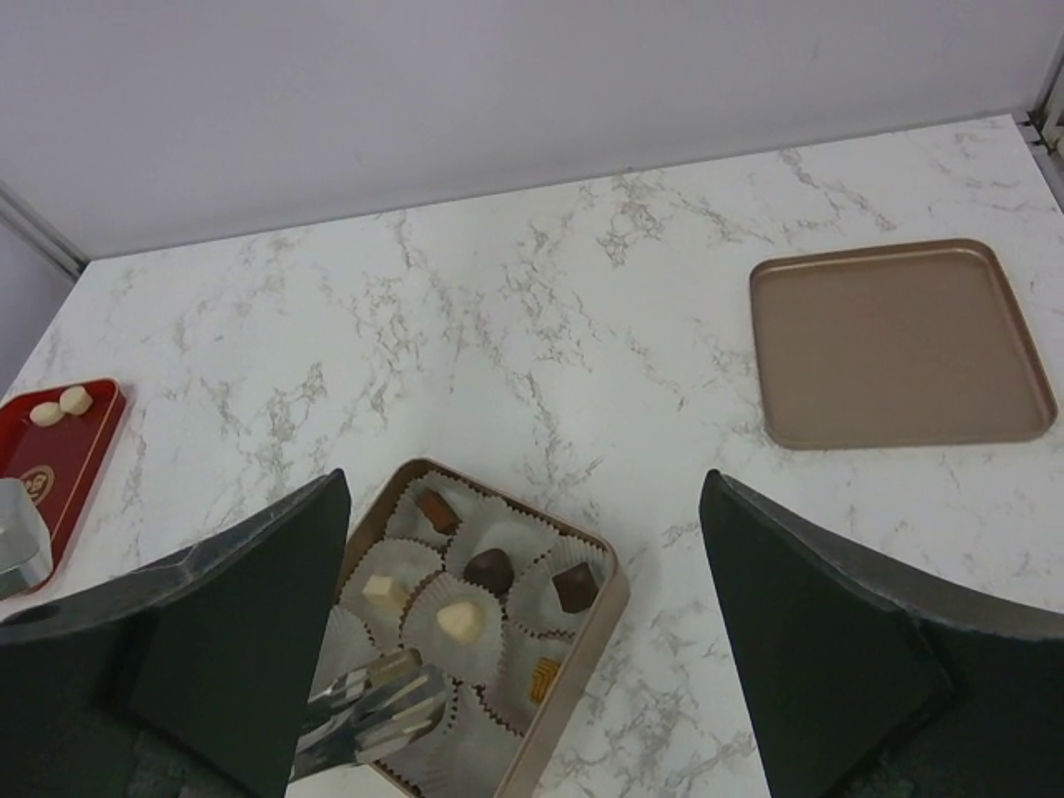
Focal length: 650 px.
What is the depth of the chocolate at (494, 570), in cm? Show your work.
True span: about 3.3 cm
Opposite edges: (471, 559), (513, 579)
Span in the image = sqrt((513 - 471)^2 + (579 - 559)^2) = 47 px
Depth = focal length * true span / span in the image = 650 * 3.3 / 47 = 45.6 cm
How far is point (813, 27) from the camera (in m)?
0.580
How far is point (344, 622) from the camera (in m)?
0.462
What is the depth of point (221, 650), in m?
0.090
